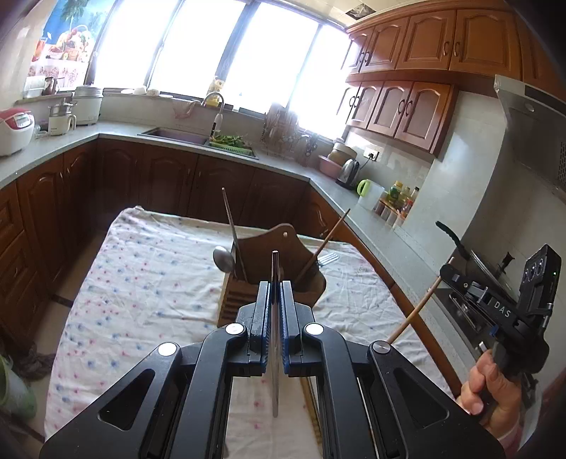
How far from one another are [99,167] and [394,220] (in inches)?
71.00

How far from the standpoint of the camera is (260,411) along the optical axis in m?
0.228

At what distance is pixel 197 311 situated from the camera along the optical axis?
0.347 metres

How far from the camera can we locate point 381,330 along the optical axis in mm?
444

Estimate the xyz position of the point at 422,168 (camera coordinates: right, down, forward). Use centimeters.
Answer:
(95.1, -39.9, 109.9)

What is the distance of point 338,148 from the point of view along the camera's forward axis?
63.94 inches

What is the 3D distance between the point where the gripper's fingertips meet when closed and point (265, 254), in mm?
211

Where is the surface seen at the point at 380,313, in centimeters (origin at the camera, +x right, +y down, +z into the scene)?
(29.0, 21.8, 50.3)

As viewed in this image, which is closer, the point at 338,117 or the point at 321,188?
the point at 321,188

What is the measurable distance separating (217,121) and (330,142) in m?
0.966

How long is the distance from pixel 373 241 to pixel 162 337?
76.6 cm

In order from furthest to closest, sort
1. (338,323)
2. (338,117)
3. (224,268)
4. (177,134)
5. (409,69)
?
(338,117)
(177,134)
(409,69)
(338,323)
(224,268)

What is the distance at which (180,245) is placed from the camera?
1.572ft

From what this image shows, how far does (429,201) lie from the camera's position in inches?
32.82

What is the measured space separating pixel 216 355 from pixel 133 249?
0.446 metres

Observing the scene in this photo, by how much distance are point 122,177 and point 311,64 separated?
72.10 inches

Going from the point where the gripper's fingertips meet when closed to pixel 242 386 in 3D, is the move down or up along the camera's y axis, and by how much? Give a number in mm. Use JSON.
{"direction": "down", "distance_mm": 190}

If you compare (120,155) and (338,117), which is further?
(338,117)

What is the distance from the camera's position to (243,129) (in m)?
1.596

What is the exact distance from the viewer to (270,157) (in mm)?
1516

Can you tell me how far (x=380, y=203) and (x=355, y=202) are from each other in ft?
0.516

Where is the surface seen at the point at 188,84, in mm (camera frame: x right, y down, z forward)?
(-728, -1284, 1485)

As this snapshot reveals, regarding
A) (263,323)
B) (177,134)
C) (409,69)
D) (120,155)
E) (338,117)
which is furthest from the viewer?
(338,117)

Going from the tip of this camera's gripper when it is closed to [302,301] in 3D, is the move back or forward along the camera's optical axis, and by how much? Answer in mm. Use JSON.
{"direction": "forward", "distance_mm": 191}

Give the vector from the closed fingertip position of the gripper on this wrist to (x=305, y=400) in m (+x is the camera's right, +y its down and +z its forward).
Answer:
(0.052, 0.227, 0.129)

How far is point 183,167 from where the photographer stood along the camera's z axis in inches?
46.42

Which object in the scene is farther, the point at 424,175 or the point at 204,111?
the point at 204,111
